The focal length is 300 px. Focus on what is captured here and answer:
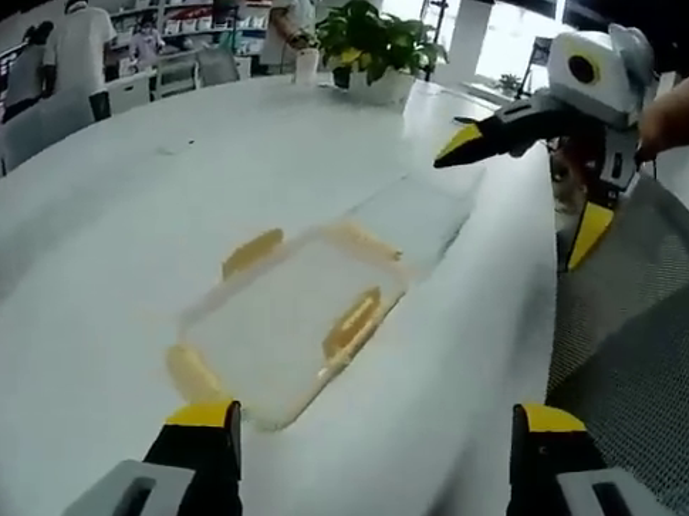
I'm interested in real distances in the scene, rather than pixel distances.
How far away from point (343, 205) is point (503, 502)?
316mm

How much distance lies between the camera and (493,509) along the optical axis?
0.113m

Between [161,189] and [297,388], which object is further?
[161,189]

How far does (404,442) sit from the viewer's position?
0.150 meters

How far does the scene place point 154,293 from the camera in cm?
21.3

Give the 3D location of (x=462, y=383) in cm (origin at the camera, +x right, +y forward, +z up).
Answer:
(7.9, 18.3, -8.6)

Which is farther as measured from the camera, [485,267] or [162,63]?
[162,63]

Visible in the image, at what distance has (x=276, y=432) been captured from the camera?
0.488 ft

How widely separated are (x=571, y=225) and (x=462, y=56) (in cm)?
535.3

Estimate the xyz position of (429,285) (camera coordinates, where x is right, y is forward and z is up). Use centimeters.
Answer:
(7.4, 25.4, -2.3)

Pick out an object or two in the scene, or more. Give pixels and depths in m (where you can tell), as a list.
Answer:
- white table [100, 242]
- clear plastic container [287, 327]
- clear lid [412, 211]
- potted plant [372, 50]: 0.679 m

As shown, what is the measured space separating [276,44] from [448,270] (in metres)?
1.680

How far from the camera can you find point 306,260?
26.1 cm

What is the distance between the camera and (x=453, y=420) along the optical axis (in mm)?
162

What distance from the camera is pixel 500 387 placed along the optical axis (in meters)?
0.180

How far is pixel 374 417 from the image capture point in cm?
16.2

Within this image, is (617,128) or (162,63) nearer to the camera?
(617,128)

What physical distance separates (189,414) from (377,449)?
0.110 m
